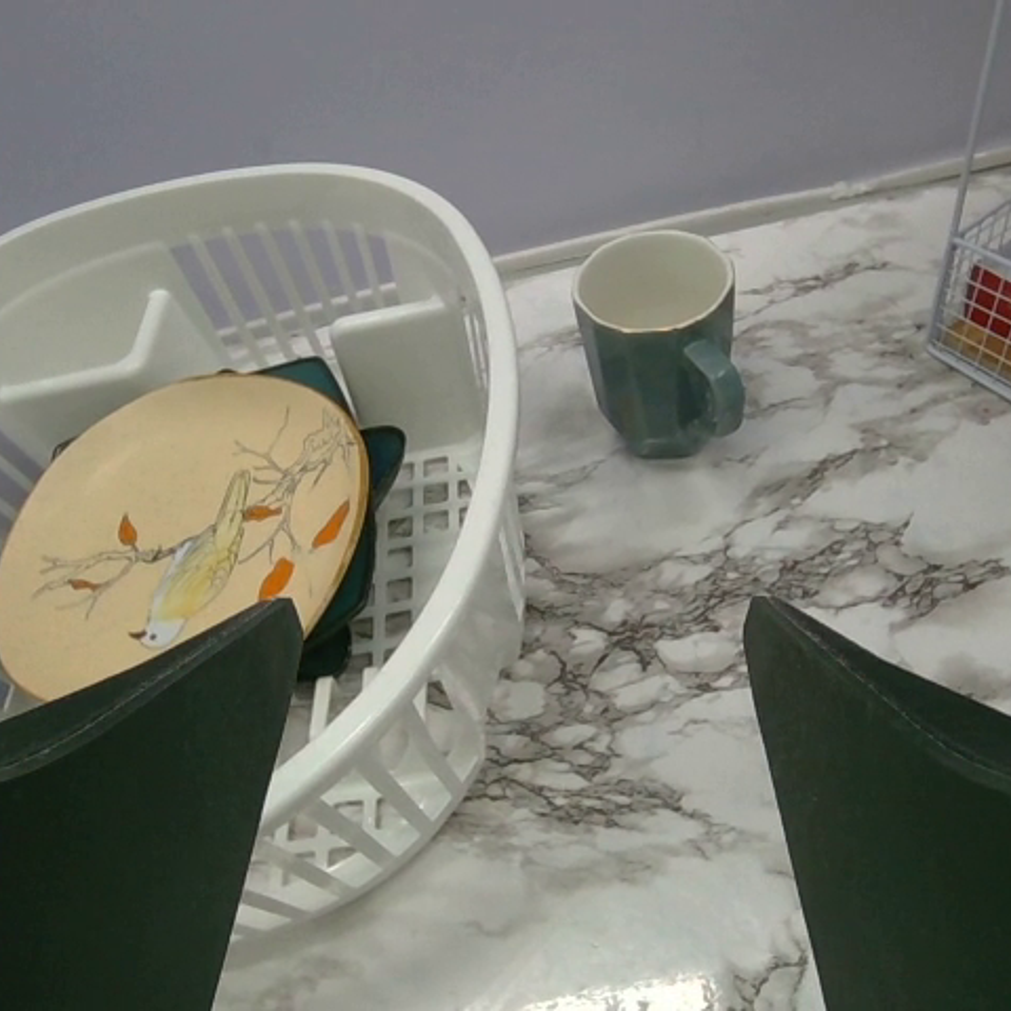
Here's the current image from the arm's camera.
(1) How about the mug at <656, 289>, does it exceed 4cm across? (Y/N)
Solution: Y
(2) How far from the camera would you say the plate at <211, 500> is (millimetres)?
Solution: 443mm or so.
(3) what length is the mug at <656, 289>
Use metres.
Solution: Around 0.127m long.
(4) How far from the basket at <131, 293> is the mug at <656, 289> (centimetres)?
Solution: Around 32.3cm, point to point.
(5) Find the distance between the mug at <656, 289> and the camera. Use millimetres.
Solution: It's 450mm away.
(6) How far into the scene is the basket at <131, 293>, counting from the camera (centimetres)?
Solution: About 50.9cm.
